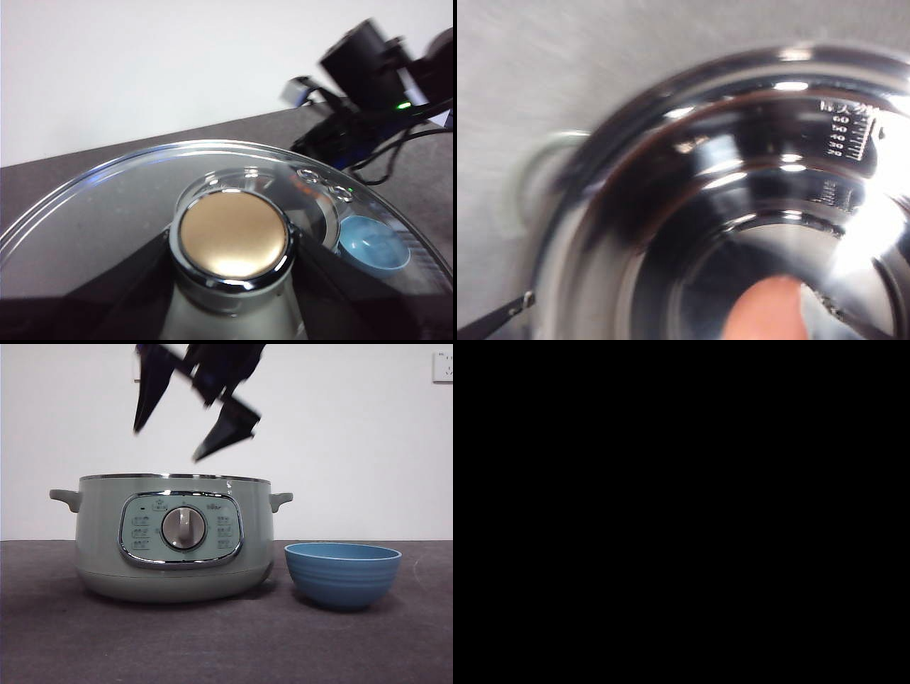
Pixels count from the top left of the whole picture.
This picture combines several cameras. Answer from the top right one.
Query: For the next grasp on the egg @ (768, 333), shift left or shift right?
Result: Right
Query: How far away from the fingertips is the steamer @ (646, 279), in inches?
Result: 4.6 inches
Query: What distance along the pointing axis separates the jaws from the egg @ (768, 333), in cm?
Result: 5.3 centimetres
